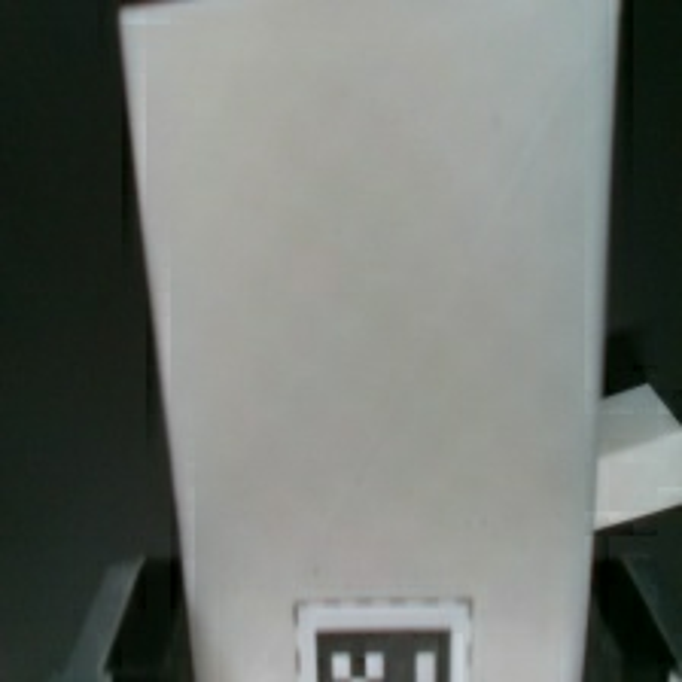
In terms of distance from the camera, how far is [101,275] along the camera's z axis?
23.7 centimetres

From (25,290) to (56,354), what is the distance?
0.022 meters

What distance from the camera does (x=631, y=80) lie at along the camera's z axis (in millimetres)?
210

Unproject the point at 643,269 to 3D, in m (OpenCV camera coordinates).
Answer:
(0.138, -0.017, 0.224)

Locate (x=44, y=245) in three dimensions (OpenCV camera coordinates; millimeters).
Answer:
(-148, -25, 236)

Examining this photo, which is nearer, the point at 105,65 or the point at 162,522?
the point at 105,65

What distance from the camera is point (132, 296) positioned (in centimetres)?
23.9

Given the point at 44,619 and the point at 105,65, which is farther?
the point at 44,619

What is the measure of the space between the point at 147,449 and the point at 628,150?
0.247 meters

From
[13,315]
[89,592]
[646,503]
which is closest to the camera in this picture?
[646,503]

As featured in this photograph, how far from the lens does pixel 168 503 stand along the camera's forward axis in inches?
10.20

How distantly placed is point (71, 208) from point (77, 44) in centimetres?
4.4

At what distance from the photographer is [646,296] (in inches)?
8.91

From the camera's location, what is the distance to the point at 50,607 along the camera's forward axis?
276 millimetres

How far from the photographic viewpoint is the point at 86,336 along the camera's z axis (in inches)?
9.60

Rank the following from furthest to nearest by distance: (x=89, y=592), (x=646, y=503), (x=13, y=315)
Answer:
(x=89, y=592) → (x=13, y=315) → (x=646, y=503)

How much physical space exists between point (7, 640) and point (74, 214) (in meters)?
0.158

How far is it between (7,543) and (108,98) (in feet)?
0.516

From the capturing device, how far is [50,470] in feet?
0.850

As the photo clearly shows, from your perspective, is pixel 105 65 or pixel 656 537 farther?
pixel 656 537

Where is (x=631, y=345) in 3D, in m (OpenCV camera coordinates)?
(0.137, 0.003, 0.231)

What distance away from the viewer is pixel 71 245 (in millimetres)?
235

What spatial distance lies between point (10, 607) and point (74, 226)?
0.140 meters
